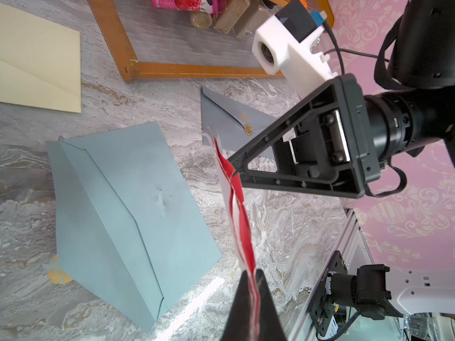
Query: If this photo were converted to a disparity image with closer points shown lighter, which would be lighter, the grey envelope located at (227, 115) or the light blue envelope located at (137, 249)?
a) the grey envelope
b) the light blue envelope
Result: b
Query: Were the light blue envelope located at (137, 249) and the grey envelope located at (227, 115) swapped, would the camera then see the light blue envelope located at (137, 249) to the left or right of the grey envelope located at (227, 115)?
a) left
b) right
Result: b
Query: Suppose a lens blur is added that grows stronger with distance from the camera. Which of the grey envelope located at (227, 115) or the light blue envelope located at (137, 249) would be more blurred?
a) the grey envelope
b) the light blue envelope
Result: a
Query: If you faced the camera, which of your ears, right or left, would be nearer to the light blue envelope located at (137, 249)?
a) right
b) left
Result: a
